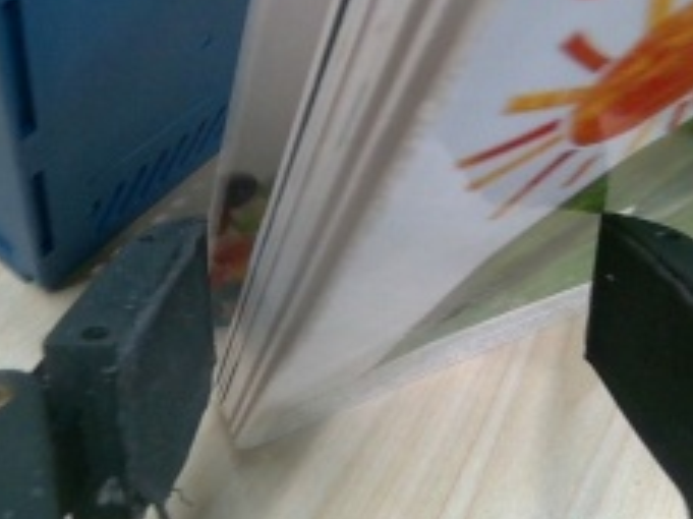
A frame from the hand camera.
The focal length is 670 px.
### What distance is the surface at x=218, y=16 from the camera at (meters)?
0.126 meters

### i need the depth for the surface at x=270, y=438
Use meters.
0.138 meters

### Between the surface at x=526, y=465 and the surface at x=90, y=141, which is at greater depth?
the surface at x=526, y=465

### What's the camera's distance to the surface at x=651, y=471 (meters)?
0.161 meters

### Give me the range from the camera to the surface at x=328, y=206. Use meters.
0.072 meters

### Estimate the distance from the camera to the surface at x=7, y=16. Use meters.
0.082 meters

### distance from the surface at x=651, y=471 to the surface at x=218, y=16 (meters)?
0.143 meters

